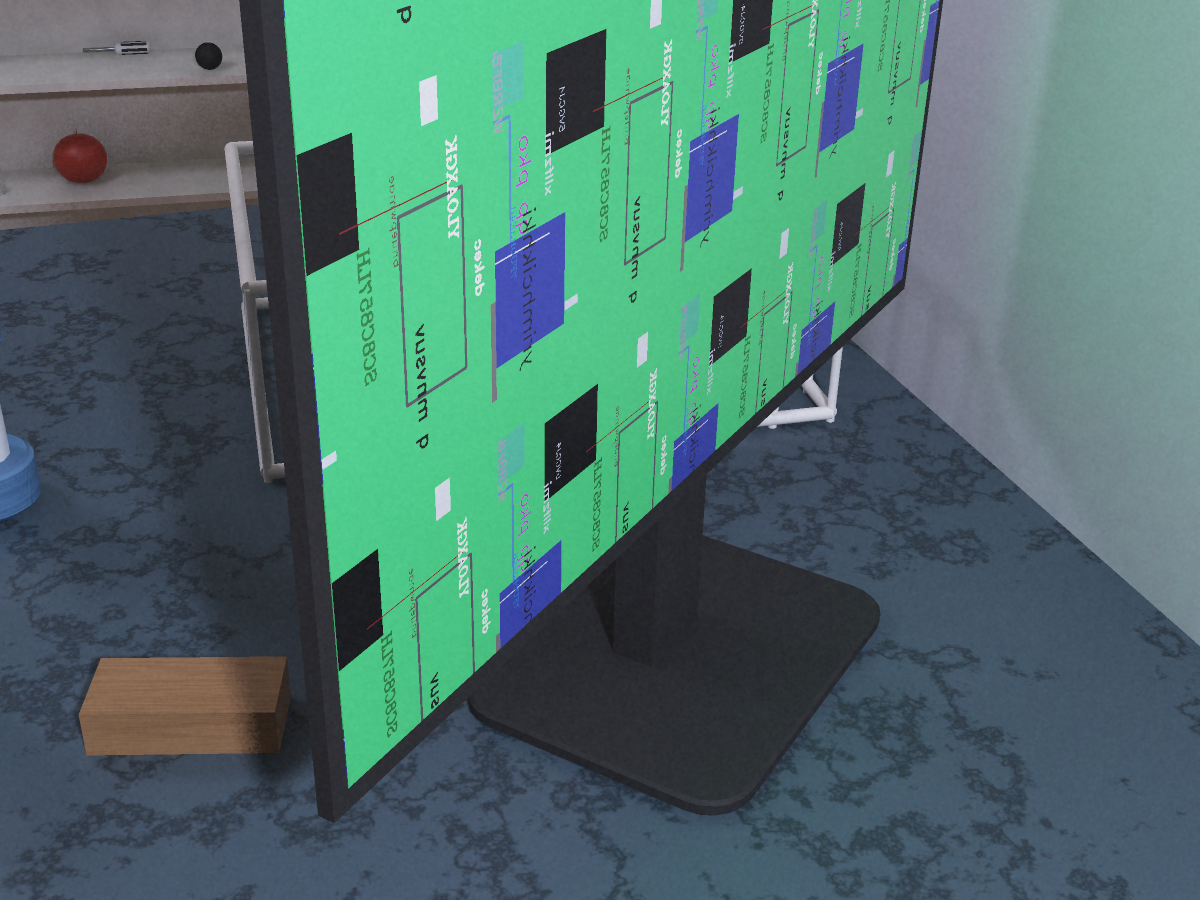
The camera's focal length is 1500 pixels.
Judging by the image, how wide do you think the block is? Somewhere near 2.1 inches.
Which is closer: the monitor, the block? The monitor is in front.
